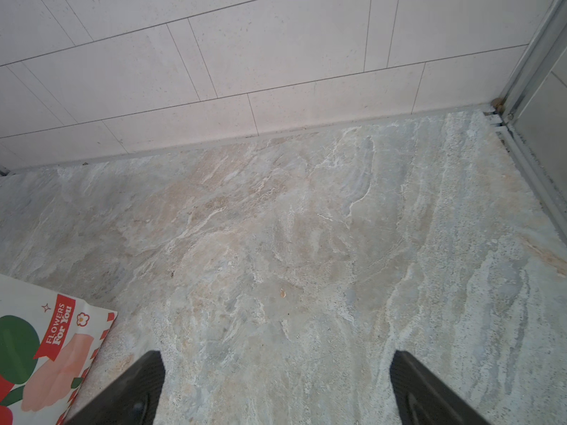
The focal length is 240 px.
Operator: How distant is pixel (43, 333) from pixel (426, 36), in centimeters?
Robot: 61.5 centimeters
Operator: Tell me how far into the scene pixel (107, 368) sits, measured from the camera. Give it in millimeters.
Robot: 298 millimeters
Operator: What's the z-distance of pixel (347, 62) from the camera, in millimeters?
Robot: 419 millimeters
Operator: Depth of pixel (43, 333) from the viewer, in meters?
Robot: 0.234 meters
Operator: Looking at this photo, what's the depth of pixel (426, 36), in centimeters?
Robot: 38.9 centimeters
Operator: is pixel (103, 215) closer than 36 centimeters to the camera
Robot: nope
